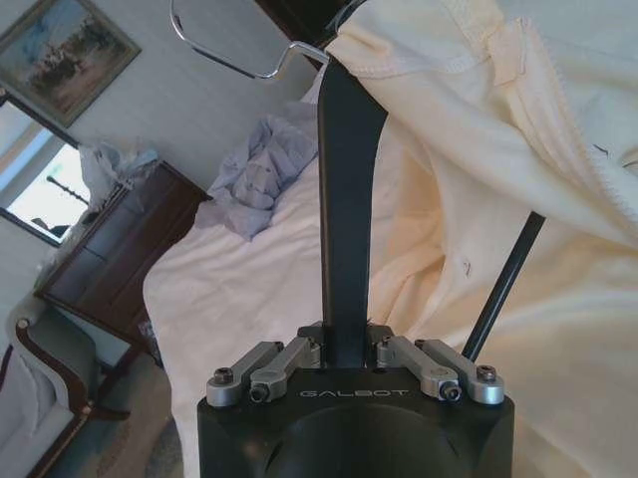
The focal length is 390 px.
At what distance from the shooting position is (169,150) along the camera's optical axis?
298.2 cm

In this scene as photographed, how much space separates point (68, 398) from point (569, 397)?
2.71 metres

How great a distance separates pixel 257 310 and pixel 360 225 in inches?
16.95

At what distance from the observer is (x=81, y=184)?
271.2cm

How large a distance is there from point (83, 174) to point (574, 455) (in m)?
2.85

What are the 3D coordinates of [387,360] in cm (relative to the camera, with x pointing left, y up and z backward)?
(-3.0, -5.2, -17.4)

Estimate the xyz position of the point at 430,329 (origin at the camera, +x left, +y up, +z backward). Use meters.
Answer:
(-0.088, -0.067, -0.313)

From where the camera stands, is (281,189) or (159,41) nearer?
(281,189)

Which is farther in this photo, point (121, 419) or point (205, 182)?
point (205, 182)

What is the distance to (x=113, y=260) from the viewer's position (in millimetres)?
2504

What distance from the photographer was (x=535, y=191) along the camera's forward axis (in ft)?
0.63

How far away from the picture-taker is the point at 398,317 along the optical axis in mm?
370

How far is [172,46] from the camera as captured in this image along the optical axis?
2.90 m

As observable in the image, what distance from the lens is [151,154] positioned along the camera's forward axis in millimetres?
2504

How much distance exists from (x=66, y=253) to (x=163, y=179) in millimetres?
739

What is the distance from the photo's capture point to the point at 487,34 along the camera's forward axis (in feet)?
0.58

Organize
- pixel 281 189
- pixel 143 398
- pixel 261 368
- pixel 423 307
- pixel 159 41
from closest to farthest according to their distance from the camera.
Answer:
pixel 261 368 < pixel 423 307 < pixel 281 189 < pixel 143 398 < pixel 159 41
